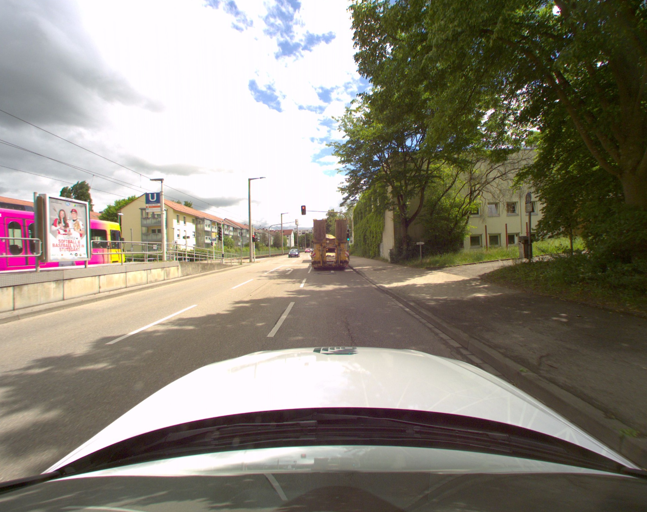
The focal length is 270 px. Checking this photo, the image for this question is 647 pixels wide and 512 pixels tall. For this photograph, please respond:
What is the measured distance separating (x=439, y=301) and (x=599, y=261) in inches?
166

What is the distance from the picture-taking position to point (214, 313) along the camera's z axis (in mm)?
6597

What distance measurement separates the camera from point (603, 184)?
6.97 meters

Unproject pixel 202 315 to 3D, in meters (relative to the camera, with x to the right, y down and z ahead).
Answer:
(-2.84, 1.37, 6.38)

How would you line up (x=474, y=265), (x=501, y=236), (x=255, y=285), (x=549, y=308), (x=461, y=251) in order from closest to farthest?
(x=549, y=308), (x=255, y=285), (x=474, y=265), (x=461, y=251), (x=501, y=236)

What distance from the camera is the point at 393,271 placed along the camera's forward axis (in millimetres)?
14760

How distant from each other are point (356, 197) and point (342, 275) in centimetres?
757

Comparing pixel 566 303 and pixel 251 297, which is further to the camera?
pixel 251 297

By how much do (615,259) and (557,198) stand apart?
107 inches

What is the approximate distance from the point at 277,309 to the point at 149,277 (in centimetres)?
791

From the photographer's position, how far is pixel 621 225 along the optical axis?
5.55 m

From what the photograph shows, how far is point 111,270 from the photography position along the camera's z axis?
963 centimetres

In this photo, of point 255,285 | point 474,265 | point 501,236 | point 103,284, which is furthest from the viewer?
point 501,236

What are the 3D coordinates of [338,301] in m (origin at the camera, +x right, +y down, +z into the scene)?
(0.45, 1.29, 7.73)

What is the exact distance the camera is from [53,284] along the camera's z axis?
7.60m

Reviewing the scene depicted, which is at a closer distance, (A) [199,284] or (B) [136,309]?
(B) [136,309]

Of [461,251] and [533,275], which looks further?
[461,251]

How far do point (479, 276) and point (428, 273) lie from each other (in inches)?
109

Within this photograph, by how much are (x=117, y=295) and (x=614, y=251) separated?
14.1m

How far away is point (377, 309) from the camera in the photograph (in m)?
6.58

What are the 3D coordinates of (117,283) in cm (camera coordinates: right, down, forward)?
(-744, 97, 991)

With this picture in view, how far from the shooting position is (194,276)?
47.7ft

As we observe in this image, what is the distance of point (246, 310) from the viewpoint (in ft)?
22.6
